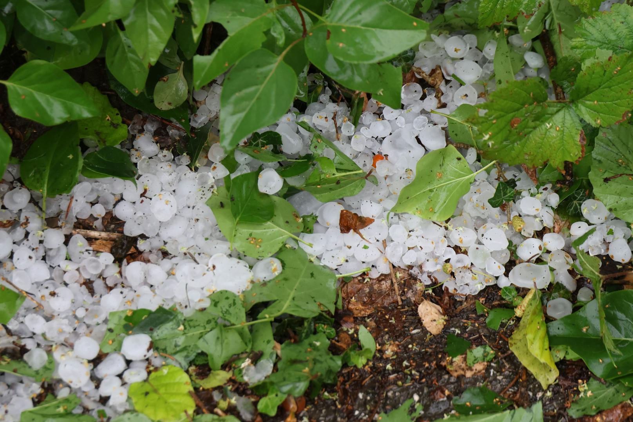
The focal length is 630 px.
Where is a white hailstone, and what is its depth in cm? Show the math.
Position in the image: (530, 276)
Edge pixels: (509, 274), (550, 276)
Size in the image = √((550 − 509)² + (276 − 274)²) = 41 px
Actual size ≈ 3.0 cm
Distance = focal length × actual size / size in the image = 630 × 3.0 / 41 = 46.1 cm
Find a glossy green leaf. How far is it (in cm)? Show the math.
Position in the image: (255, 95)
Edge pixels: (222, 145), (279, 57)
Size in the image = √((279 − 222)² + (145 − 57)²) = 105 px
Actual size ≈ 5.8 cm
Distance = focal length × actual size / size in the image = 630 × 5.8 / 105 = 34.8 cm
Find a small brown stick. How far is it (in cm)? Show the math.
Position in the image: (393, 276)
Edge pixels: (383, 239), (400, 304)
Size in the image = √((400 − 383)² + (304 − 239)²) = 67 px
Actual size ≈ 5.0 cm
Distance = focal length × actual size / size in the image = 630 × 5.0 / 67 = 47.0 cm
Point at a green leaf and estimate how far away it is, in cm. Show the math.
Position in the image: (527, 127)
Edge pixels: (473, 115), (580, 140)
Size in the image = √((580 − 473)² + (140 − 115)²) = 110 px
Actual size ≈ 7.3 cm
Distance = focal length × actual size / size in the image = 630 × 7.3 / 110 = 41.8 cm
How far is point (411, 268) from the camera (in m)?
0.47
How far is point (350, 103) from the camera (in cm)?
49.7
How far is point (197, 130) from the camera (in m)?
0.47
